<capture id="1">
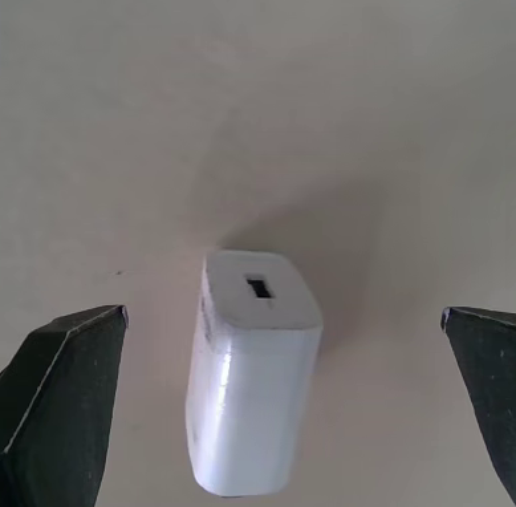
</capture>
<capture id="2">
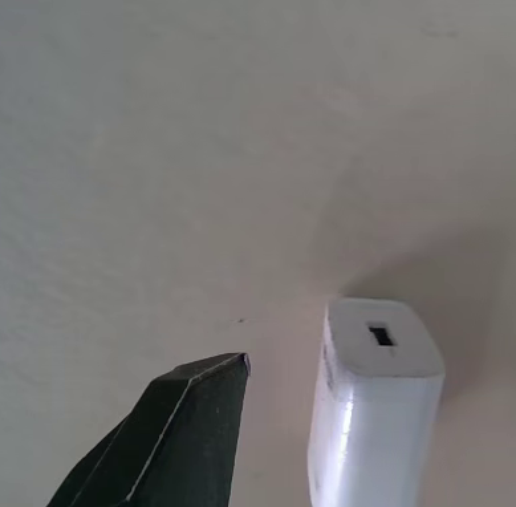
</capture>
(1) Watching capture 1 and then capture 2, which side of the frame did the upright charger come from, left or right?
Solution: Left.
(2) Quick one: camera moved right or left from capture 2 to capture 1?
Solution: Right.
